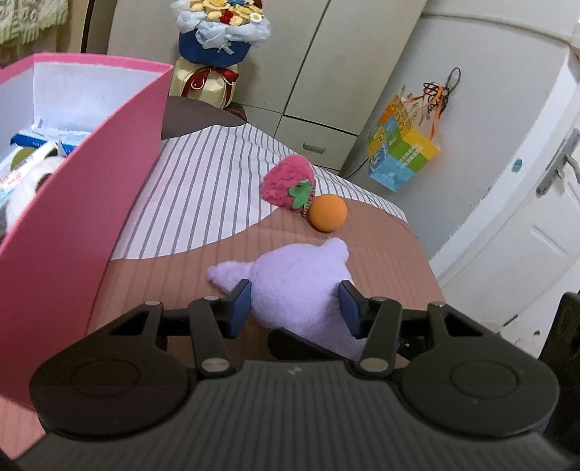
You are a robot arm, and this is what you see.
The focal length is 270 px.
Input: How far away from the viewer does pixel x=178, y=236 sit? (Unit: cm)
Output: 22.0cm.
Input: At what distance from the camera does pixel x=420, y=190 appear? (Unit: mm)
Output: 726mm.
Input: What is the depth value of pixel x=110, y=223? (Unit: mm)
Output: 166mm.
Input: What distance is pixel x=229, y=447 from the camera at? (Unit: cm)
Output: 3.5cm.
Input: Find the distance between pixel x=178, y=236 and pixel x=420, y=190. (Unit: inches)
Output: 27.6in.
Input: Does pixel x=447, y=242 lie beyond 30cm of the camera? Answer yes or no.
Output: Yes.
